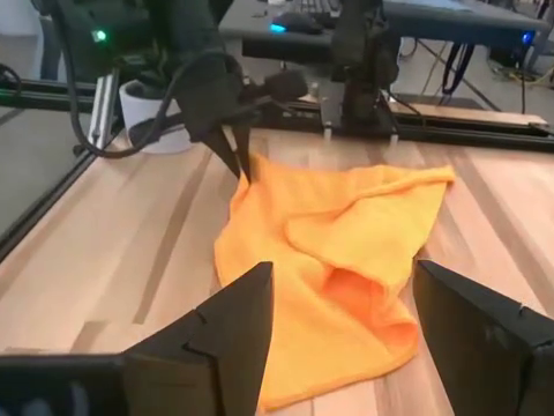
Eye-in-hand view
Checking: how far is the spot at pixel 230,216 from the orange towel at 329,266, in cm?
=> Roughly 12.9 cm.
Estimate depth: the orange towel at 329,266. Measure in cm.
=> 34.2 cm.
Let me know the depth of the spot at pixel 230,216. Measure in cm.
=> Its depth is about 41.3 cm.
